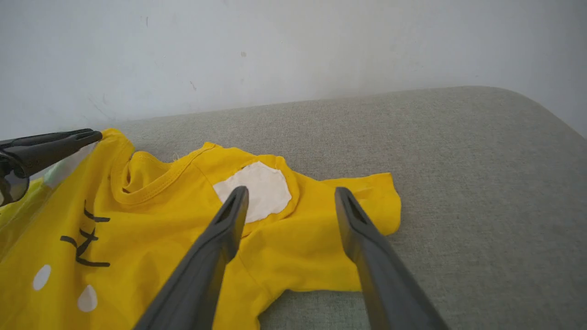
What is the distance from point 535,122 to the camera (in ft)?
0.833

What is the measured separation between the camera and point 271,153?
250 millimetres

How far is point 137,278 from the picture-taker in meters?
0.159

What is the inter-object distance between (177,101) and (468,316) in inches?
22.14

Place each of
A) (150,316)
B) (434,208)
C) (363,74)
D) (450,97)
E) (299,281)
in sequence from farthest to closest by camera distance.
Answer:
(363,74)
(450,97)
(434,208)
(299,281)
(150,316)

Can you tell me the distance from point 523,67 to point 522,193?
0.374m

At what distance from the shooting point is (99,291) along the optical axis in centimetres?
15.8

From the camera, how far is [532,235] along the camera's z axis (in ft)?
0.513

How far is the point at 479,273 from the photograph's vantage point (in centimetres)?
14.3

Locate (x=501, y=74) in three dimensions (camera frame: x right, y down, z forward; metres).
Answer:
(0.395, -0.168, 0.407)

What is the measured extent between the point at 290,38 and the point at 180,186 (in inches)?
12.38

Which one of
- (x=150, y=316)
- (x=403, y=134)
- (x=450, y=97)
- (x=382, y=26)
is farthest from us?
(x=382, y=26)

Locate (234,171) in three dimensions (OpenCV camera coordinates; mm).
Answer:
(-57, 8, 220)

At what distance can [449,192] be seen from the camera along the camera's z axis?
188mm

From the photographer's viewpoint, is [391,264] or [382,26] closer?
[391,264]

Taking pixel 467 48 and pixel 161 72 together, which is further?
pixel 161 72

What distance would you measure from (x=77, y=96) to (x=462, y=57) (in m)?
0.810

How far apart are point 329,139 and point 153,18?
1.238 ft

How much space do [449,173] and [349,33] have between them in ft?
0.958

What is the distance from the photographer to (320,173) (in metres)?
0.218

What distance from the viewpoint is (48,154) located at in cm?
20.3

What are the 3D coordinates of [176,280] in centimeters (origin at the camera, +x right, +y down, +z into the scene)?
(-3.2, 3.3, 6.2)
